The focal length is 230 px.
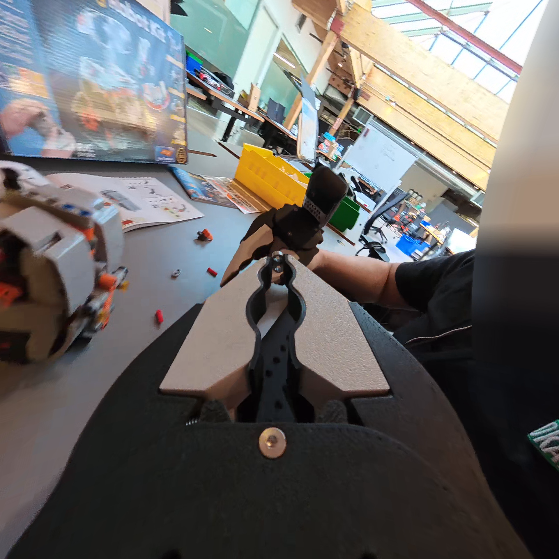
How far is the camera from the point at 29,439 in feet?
0.464

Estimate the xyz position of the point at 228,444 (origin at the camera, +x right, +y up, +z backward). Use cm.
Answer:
(-1.1, -3.5, -5.0)

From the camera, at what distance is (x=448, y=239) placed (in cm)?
394.4

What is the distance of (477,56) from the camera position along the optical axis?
499.7 cm

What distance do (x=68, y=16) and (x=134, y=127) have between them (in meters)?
0.130

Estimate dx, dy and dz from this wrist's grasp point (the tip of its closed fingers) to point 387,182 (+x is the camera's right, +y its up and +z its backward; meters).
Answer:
(1.661, 1.485, -3.468)

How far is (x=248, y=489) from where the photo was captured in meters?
0.044

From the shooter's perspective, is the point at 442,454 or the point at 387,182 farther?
the point at 387,182

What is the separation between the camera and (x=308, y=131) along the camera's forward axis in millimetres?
1487

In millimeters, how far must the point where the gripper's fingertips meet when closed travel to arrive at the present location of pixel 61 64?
394

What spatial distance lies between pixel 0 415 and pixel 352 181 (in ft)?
5.545

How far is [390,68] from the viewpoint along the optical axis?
192.09 inches

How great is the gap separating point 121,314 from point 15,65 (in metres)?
0.301

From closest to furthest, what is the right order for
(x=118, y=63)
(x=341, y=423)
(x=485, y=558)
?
(x=485, y=558)
(x=341, y=423)
(x=118, y=63)

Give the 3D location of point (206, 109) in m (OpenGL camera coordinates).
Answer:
(-1.535, 3.588, -4.936)

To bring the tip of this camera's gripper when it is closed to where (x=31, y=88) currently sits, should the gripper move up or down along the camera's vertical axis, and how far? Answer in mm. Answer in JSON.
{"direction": "up", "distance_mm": 207}

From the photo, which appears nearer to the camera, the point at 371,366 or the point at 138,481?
the point at 138,481

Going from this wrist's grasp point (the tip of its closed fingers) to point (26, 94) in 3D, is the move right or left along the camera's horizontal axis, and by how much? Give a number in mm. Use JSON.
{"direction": "left", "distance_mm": 290}

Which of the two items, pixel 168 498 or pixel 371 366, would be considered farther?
pixel 371 366

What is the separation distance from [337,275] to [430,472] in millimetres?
410

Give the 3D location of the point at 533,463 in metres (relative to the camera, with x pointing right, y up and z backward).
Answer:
(0.198, -0.144, -0.183)

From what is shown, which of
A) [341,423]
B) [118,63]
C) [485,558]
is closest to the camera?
[485,558]

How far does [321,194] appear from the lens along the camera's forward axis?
0.275m

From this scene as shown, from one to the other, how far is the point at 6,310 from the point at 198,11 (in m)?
6.065

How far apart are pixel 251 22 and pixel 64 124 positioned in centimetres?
675.3

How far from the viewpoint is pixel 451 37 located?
4976 mm

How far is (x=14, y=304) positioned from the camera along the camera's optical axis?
0.125 metres
